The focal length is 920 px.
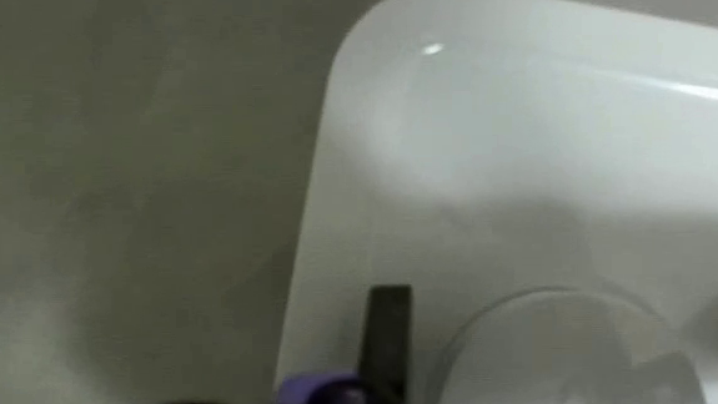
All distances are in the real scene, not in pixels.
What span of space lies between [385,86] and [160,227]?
180 millimetres

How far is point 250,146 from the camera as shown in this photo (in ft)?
1.09

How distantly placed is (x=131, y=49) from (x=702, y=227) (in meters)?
0.23

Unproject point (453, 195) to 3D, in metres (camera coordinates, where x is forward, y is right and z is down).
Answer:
(0.169, 0.018, -0.001)

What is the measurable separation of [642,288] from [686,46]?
0.155 ft

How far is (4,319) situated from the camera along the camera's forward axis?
32.8 cm

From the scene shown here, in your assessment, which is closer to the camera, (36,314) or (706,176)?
(706,176)

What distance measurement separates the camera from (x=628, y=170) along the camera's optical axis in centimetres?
17.0

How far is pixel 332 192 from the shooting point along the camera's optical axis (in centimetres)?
16.9

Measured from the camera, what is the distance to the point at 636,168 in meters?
0.17

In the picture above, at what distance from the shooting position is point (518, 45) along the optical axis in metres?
0.17

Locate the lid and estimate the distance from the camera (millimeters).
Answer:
(577, 125), 170 millimeters

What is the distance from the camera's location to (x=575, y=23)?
6.73 inches

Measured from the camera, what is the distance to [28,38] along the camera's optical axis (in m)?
0.34

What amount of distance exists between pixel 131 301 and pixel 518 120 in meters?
0.20

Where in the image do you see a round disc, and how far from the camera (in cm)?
[577, 398], 16.6 cm

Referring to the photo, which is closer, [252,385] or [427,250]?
[427,250]

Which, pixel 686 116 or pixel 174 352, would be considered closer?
pixel 686 116

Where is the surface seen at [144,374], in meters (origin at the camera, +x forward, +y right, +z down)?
(0.327, -0.074, 0.061)
